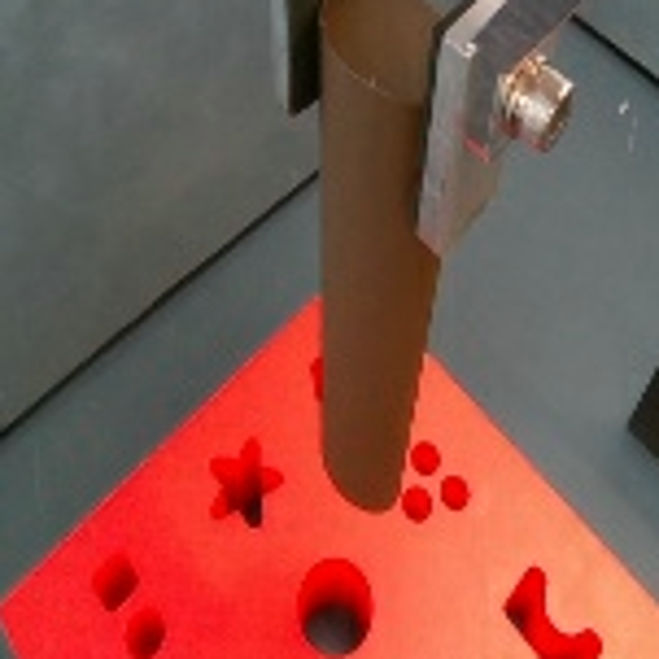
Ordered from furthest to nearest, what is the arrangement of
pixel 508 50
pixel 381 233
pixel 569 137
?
pixel 569 137
pixel 381 233
pixel 508 50

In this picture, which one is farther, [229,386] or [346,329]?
[229,386]

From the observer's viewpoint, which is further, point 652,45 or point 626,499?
point 652,45

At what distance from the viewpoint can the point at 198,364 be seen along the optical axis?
0.440 metres

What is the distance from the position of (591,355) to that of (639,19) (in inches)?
10.01

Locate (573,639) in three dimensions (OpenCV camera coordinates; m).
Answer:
(0.115, 0.109, 0.325)

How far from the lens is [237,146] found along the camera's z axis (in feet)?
1.553

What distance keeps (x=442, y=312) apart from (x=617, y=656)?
0.650 ft

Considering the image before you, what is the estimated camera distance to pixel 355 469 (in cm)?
24.7

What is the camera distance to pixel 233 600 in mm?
326

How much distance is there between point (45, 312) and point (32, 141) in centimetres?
7.7

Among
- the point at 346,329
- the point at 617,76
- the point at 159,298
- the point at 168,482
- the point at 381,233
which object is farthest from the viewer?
the point at 617,76

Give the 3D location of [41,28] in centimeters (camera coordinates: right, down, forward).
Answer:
(-17.2, -13.5, 40.0)

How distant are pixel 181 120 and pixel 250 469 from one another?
18.6 cm

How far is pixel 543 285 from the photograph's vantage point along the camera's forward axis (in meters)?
0.474

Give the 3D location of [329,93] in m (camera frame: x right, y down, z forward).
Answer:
(0.000, -0.039, 0.150)

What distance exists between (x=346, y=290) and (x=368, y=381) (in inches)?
1.25

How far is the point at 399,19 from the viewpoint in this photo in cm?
14.8

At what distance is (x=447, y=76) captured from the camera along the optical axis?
12.0cm

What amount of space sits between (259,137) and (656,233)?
295mm

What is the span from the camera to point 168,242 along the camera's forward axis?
453 millimetres

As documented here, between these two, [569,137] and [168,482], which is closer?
[168,482]

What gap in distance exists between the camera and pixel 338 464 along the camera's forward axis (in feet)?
0.830
